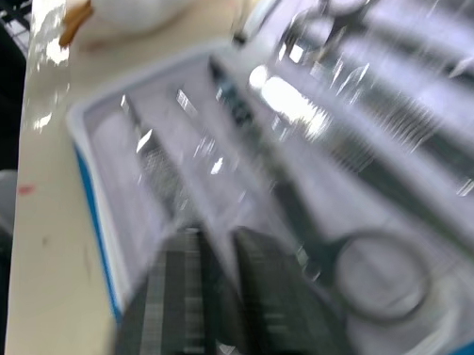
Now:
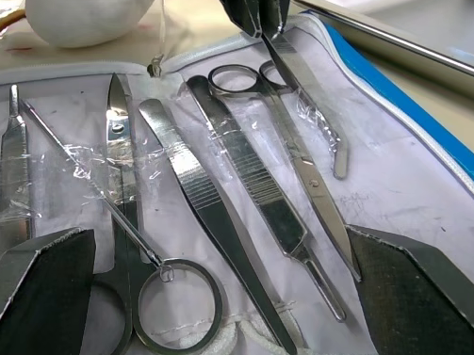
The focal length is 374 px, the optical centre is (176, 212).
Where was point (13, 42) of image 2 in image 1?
[82, 43]
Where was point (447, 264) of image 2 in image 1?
on the gripper
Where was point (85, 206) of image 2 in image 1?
[245, 196]
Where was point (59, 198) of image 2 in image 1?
[218, 193]
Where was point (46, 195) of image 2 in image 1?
[205, 193]
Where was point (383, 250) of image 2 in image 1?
on the gripper
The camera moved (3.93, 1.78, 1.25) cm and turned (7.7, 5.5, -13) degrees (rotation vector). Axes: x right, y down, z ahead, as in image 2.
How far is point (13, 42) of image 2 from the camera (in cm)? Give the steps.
Same point in image 1: (82, 43)
Lens distortion: small
Corrected for the turn = (82, 43) rotated by (-7.7, -5.5, 13) degrees = (83, 77)
Disparity in x = 83 − 13 = 70 px
Pixels from centre = 83 − 176 = -93 px
Depth = (focal length × move right − pixels from centre × move ahead) / disparity = (374 × 3.93 − (-93) × 1.25) / 70 = (1469.82 − (-116.25)) / 70 = 1586.07 / 70 = 22.7 cm
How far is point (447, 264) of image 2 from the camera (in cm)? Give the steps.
Same point in image 1: it moves with the camera, so can't triangulate
Depth ≈ 6.8 cm
